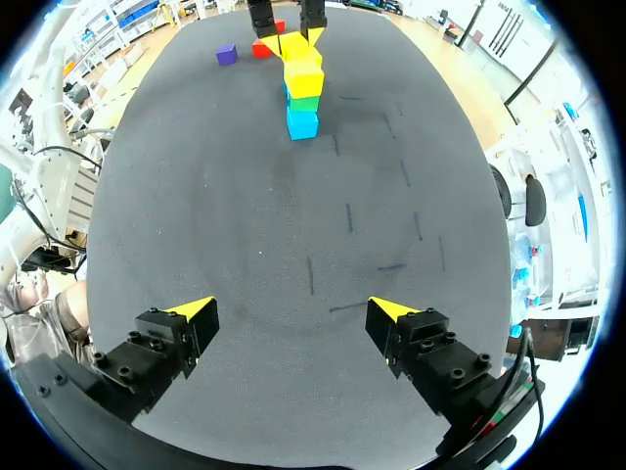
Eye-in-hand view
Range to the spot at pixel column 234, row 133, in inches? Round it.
9 inches

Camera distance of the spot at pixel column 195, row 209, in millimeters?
210 millimeters

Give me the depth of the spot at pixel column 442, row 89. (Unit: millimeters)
270 millimeters

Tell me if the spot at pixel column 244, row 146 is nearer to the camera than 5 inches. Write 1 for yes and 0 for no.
0

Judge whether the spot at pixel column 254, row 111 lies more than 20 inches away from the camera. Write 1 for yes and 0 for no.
0

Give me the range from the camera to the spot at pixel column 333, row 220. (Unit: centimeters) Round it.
21 centimeters

